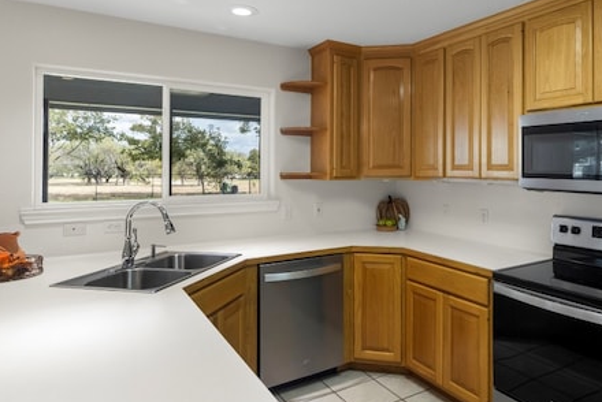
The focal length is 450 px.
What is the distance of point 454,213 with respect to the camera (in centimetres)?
320

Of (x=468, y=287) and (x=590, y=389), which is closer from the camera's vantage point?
(x=590, y=389)

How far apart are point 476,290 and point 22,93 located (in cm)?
271

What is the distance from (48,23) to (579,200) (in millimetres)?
3120

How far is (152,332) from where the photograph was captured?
1.43 meters

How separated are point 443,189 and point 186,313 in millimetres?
2293

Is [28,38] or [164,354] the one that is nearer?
[164,354]

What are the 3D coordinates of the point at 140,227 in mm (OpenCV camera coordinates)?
(-994, 176, 2950)

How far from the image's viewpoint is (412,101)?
318 centimetres

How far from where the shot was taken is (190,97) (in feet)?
10.6

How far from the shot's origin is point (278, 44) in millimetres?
3335

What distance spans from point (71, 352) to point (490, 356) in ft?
6.23

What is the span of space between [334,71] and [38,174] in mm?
1930

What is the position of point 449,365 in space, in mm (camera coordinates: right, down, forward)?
(872, 969, 2480)

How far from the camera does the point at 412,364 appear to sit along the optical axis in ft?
9.16

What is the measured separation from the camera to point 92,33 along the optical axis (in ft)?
9.39

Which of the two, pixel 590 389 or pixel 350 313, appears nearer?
pixel 590 389

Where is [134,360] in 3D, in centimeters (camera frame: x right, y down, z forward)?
(-43, 42, 121)

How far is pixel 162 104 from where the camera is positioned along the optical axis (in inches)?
123

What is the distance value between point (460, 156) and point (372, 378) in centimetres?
160

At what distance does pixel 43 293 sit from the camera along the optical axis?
198 centimetres

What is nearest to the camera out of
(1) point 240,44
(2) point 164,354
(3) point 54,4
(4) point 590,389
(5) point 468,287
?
(2) point 164,354

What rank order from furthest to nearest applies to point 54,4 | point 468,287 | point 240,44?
point 240,44, point 54,4, point 468,287
